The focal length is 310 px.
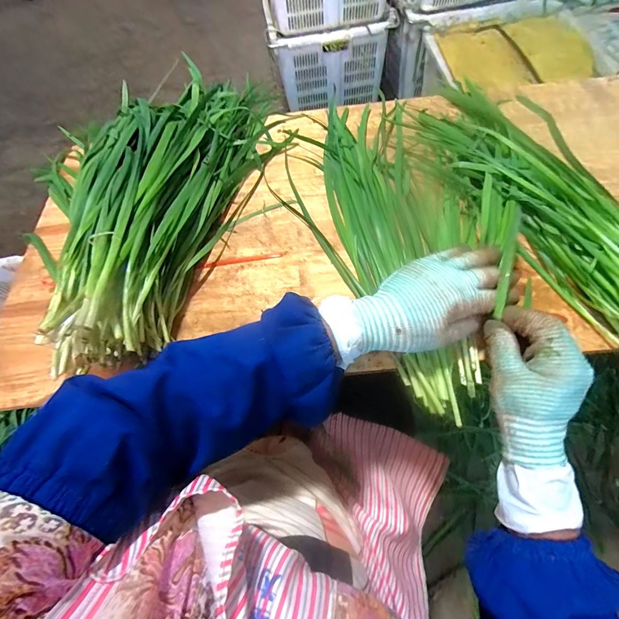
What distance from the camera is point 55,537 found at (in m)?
0.163

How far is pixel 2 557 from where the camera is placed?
0.479 feet

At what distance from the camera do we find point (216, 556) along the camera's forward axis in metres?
0.191

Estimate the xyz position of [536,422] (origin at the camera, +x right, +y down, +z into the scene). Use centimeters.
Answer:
(18.5, 9.2, 24.8)

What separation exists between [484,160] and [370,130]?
186 millimetres

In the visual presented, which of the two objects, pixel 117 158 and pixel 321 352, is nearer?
pixel 321 352

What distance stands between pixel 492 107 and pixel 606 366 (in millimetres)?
864

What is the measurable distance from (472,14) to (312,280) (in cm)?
143.0

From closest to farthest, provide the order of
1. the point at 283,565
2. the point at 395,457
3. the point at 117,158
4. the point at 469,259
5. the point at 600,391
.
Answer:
the point at 283,565, the point at 469,259, the point at 117,158, the point at 395,457, the point at 600,391

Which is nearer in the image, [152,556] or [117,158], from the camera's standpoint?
[152,556]

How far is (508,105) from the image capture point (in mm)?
493

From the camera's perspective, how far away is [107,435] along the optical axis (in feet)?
0.650

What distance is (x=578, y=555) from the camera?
0.228 meters

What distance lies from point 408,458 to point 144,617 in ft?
1.132

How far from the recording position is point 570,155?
1.426 ft

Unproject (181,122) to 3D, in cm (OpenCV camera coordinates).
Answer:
(-17.8, -26.0, 44.8)

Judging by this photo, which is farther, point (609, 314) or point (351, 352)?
point (609, 314)

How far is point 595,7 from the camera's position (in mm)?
1111

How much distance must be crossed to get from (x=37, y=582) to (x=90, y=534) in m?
0.029

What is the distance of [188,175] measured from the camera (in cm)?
41.2

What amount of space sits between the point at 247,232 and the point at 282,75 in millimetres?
1290

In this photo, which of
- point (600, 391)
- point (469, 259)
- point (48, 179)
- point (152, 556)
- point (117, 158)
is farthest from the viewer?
point (600, 391)

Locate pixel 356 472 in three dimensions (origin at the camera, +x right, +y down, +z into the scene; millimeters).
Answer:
(63, 216, 407)
